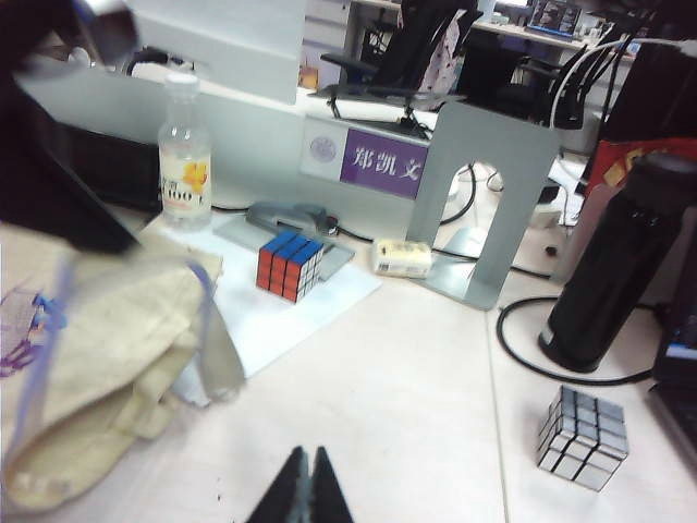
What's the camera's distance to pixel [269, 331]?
553 millimetres

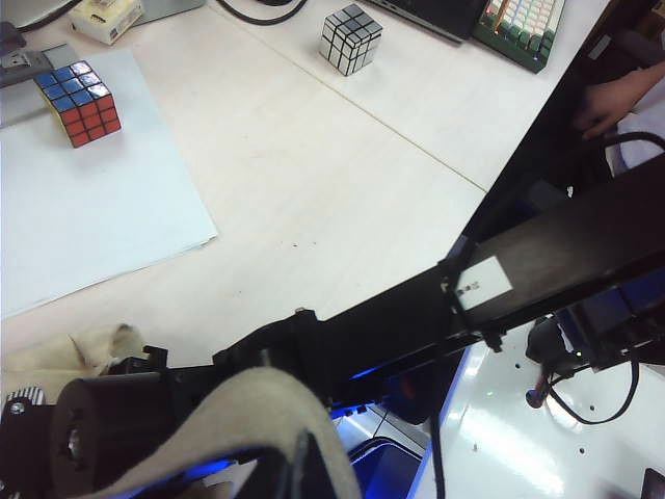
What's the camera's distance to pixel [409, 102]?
689 millimetres

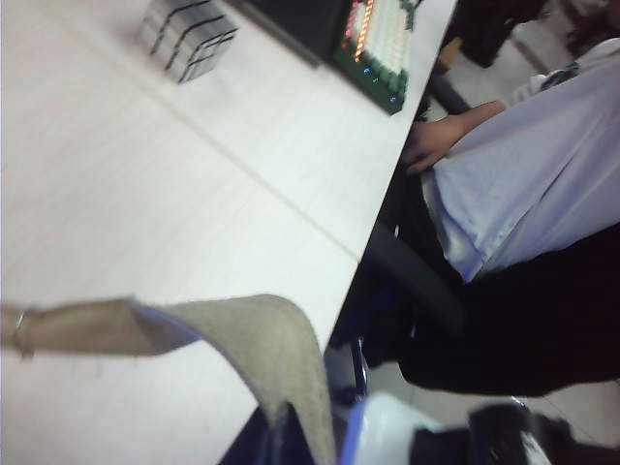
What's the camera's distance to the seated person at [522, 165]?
839 millimetres

